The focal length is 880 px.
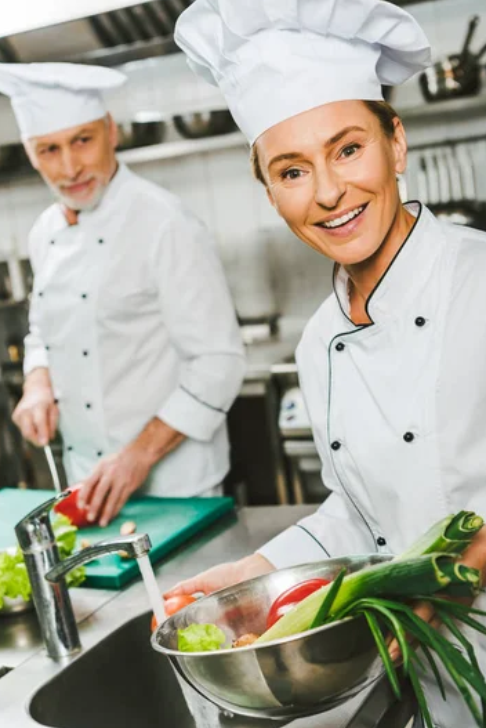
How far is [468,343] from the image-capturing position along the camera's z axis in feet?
4.17

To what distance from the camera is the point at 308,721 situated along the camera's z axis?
109cm

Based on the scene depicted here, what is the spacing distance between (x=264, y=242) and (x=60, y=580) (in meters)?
3.13

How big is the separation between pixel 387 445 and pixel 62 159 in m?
1.54

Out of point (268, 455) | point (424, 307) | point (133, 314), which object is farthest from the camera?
point (268, 455)

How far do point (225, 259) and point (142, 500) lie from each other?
7.91 ft

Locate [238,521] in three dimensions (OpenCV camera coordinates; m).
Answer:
(-0.01, 0.36, 2.00)

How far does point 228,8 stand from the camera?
1218mm

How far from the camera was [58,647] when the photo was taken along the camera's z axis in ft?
4.64

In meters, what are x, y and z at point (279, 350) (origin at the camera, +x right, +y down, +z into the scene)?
(0.17, -0.06, 4.13)

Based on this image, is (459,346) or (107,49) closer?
(459,346)

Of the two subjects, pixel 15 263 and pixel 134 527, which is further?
pixel 15 263

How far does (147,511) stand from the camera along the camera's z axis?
6.90 feet

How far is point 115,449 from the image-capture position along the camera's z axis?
2615mm

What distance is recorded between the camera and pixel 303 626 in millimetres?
964

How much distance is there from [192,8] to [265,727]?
3.38 ft

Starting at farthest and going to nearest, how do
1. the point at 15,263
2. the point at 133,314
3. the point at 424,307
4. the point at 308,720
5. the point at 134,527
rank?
the point at 15,263 > the point at 133,314 > the point at 134,527 > the point at 424,307 > the point at 308,720

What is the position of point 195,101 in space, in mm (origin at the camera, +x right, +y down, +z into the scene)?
(-236, -1302, 4378)

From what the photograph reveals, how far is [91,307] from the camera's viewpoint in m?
2.57

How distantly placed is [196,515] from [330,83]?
3.48ft

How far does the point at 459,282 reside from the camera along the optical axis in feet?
4.28

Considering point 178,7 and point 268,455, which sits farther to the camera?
point 268,455

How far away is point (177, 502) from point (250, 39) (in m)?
1.19
